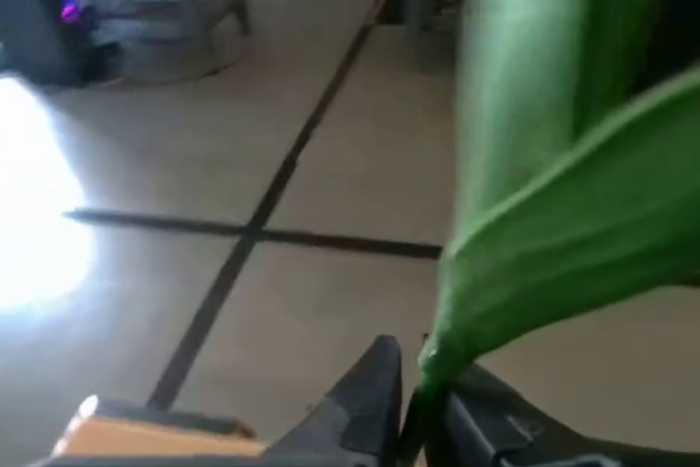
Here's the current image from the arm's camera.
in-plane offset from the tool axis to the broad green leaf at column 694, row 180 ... 3.8 cm right, 4.4 cm up.
